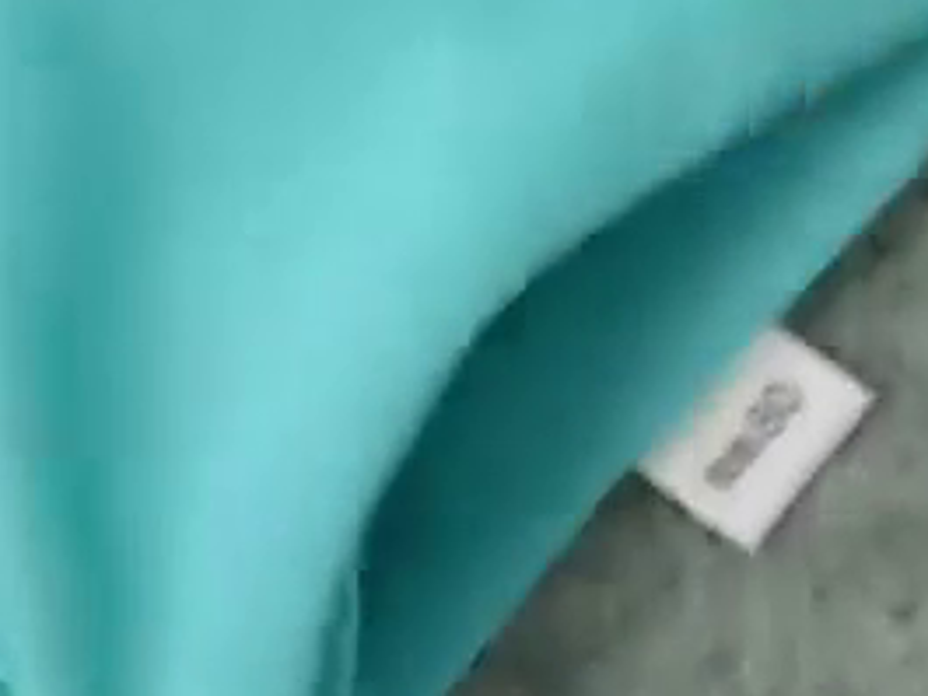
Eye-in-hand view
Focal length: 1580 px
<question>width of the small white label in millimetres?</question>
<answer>11 mm</answer>
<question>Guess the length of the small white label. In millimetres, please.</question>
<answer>16 mm</answer>
